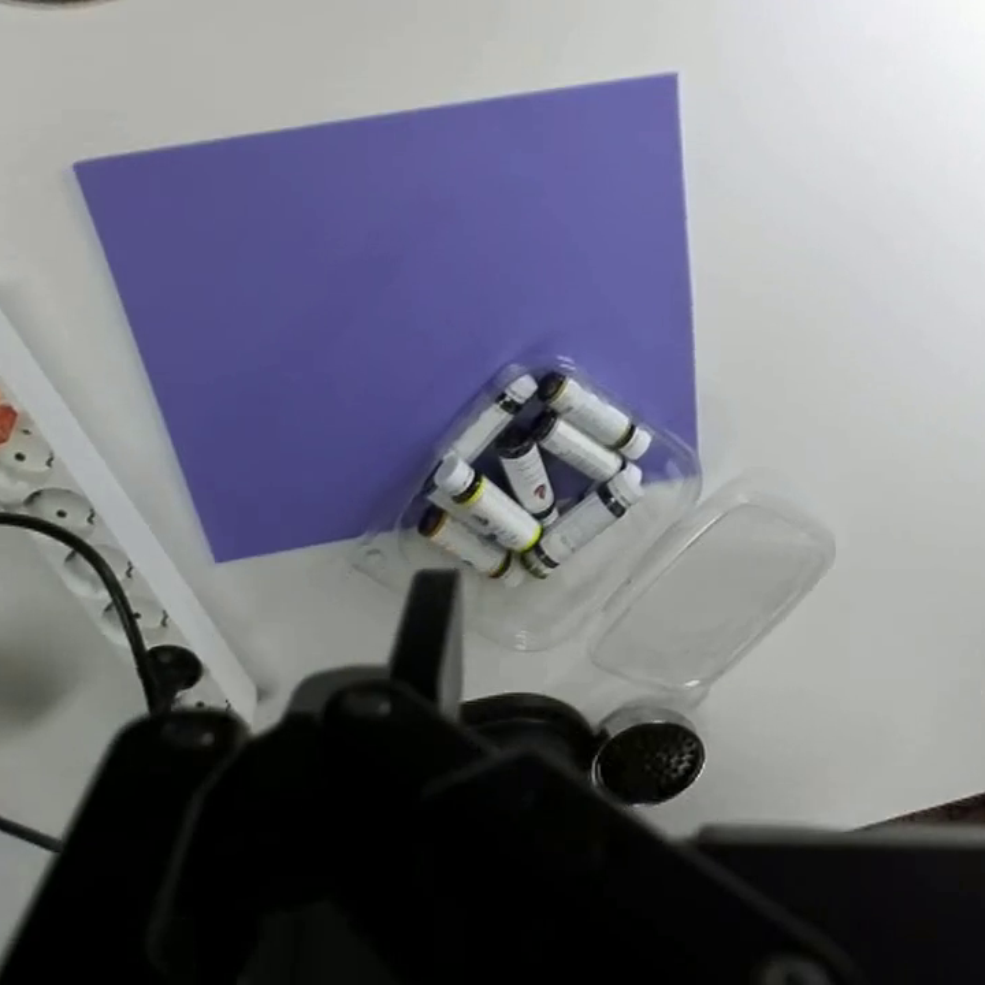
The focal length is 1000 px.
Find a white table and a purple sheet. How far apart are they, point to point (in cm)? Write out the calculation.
White table: at (967, 303), depth ≈ 65.6 cm
Purple sheet: at (353, 274), depth ≈ 57.4 cm
Gap across the image ≈ 38.5 cm
Depth gap = 65.6 - 57.4 = 8.2 cm
Straight-line distance = sqrt(gap across the image^2 + depth gap^2) = sqrt(38.5^2 + 8.2^2) = 39.4 cm
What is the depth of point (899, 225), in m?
0.619
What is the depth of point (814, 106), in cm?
57.3
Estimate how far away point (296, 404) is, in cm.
60.9
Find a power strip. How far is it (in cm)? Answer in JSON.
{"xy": [77, 479], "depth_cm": 56.9}
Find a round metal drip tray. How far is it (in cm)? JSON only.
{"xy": [647, 758], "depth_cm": 78.9}
